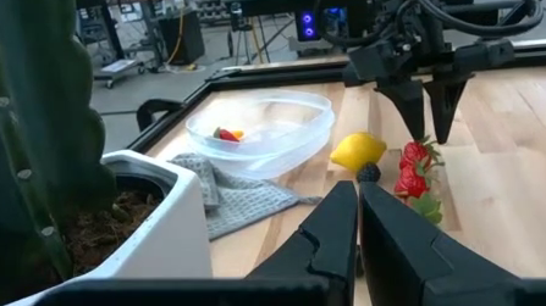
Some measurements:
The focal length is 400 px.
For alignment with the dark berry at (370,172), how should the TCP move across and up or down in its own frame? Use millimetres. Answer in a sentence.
The in-plane displacement from the gripper axis to the dark berry at (370,172) amounts to 41 mm right and 129 mm down.
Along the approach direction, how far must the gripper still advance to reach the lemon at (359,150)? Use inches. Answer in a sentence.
Projected onto the approach axis, the distance from the fingertips to the lemon at (359,150) comes to 11.8 in.
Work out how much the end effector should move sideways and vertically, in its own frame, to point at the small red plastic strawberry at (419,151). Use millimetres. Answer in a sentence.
In the gripper's frame, pointing the fingers straight at the small red plastic strawberry at (419,151) calls for a shift of 80 mm right and 88 mm down.
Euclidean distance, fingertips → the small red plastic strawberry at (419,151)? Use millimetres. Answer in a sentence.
Right now, the small red plastic strawberry at (419,151) is 268 mm from the gripper tips.
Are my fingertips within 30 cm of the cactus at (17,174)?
yes
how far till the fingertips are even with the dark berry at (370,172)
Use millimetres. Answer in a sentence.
Projected onto the approach axis, the distance from the fingertips to the dark berry at (370,172) comes to 280 mm.
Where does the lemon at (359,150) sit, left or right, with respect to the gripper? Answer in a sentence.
To line up with the lemon at (359,150), the gripper must shift right.
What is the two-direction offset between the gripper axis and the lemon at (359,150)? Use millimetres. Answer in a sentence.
To line the gripper up with the lemon at (359,150) in its own frame, it should move 31 mm right and 113 mm down.
